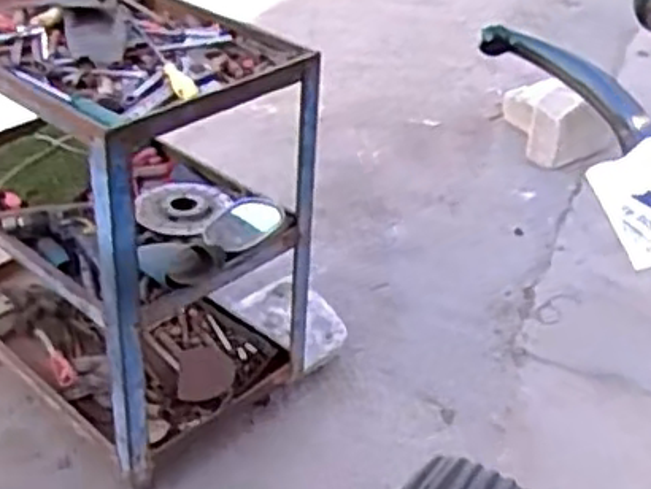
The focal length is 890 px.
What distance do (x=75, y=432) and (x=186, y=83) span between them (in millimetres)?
687

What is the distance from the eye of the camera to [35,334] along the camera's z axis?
173.0cm

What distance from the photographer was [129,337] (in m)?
1.32

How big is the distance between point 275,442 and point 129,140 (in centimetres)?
74.4

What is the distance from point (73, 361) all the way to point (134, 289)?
45.9 centimetres

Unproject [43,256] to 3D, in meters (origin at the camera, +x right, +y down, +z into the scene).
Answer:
(-0.461, 0.020, 1.438)

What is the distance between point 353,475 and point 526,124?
1.43m

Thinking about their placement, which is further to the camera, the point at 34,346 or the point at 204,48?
the point at 34,346

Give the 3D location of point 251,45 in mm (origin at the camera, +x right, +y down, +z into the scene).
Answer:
(-118, -321, 1423)

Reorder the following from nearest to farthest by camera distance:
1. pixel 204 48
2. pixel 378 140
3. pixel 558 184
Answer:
pixel 204 48, pixel 558 184, pixel 378 140

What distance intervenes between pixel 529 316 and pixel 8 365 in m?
1.05

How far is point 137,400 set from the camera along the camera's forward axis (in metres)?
1.37

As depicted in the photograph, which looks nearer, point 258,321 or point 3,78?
point 3,78

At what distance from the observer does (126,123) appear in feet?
3.75

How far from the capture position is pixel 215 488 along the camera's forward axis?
1.55 meters

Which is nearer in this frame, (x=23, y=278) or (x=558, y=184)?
(x=23, y=278)

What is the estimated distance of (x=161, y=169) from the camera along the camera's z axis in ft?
5.58

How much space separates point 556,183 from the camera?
2.46 meters

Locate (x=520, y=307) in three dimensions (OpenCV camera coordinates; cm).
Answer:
(41.0, 13.2, 193.5)

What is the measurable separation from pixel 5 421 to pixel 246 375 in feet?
1.54

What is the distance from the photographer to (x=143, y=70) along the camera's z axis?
4.336 feet

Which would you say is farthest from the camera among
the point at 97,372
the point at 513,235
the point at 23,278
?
the point at 513,235

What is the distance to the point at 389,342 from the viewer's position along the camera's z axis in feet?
6.19
